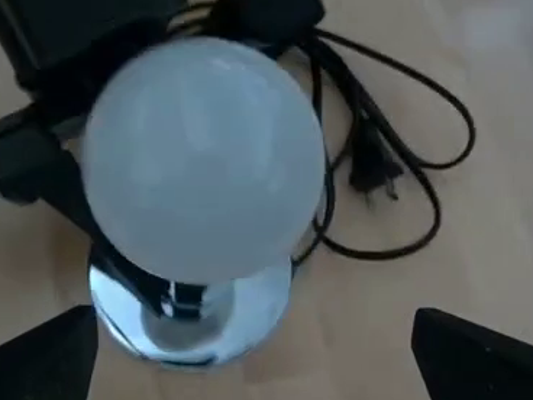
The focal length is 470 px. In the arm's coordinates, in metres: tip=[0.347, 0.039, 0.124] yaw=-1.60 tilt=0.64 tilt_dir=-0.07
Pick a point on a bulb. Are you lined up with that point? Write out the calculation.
Bulb: pixel (202, 152)
Spot straight below the gripper: (225, 347)
Offset right in the picture: about -0.014 m
Offset up in the picture: about 0.035 m
Picture right, in the arm's axes = (cos(yaw), sin(yaw)) = (cos(-1.60), sin(-1.60)) = (-0.029, -1.000)
Picture up, in the arm's axes = (-sin(yaw), cos(yaw)) = (1.000, -0.029)
Move = offset right * picture right + offset up * picture up = -0.014 * (-0.029, -1.000) + 0.035 * (1.000, -0.029) = (0.035, 0.013) m
New position = tip + move = (0.347, 0.039) + (0.035, 0.013) = (0.382, 0.052) m
Length of the move = sqrt(0.035^2 + 0.013^2) = 0.037 m
Lined up (within 0.02 m)? 0.037 >= 0.02, so no
